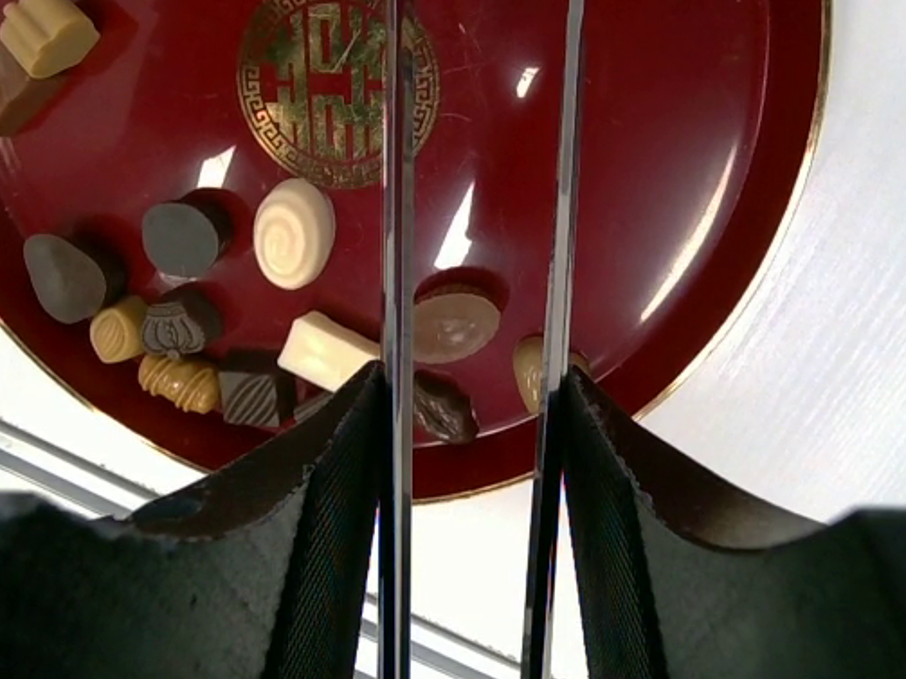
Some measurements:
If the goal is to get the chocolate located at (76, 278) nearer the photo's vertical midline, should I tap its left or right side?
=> left
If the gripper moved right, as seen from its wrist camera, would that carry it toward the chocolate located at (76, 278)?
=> no
